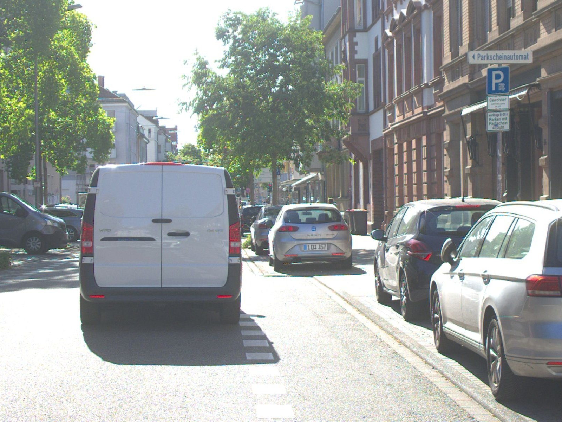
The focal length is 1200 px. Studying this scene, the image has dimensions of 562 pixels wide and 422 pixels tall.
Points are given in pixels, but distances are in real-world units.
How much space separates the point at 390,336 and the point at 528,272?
18.3ft

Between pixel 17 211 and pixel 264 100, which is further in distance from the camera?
pixel 264 100

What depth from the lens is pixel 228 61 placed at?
1679 inches

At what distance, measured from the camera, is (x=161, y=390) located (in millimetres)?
9435

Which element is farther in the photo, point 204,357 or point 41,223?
point 41,223

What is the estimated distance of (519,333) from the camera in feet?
27.5

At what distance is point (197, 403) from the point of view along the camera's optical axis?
8.83 meters

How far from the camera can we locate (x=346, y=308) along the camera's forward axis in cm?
1660

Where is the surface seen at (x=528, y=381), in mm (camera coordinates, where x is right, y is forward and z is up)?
(1762, 8566, -1205)

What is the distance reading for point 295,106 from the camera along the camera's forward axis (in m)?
38.3

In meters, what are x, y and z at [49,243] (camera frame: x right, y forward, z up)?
(-7.18, 37.28, -0.98)

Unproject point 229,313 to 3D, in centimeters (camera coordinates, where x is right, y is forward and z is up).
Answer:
(-56, 1314, -111)

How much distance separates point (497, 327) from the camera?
931 cm

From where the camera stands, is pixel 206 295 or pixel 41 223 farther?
pixel 41 223

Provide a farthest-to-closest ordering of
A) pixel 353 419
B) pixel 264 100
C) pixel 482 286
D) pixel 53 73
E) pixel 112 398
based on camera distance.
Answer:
pixel 53 73, pixel 264 100, pixel 482 286, pixel 112 398, pixel 353 419

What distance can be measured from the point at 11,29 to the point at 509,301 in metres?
33.5

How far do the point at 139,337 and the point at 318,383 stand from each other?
3.50 m

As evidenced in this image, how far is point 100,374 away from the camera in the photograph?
33.5 ft

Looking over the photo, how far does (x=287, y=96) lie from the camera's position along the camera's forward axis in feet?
125

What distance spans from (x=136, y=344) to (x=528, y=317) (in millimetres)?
5233

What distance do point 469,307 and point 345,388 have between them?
176 centimetres

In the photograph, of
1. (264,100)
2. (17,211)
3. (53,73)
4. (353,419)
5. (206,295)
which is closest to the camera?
(353,419)

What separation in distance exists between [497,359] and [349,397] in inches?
45.8
